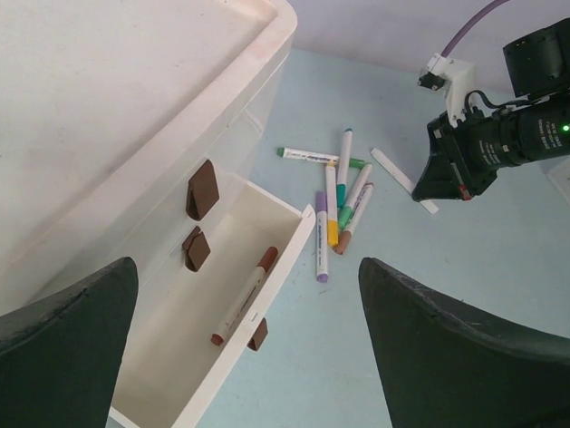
Input: how much further forward from the fingertips to the white bin seen at (53,106)
In cm, please. A rough figure will do. Digits only.
Output: 9
Input: is the gripper right of the white bin seen at (53,106)
Reply YES or NO.
Output: YES.
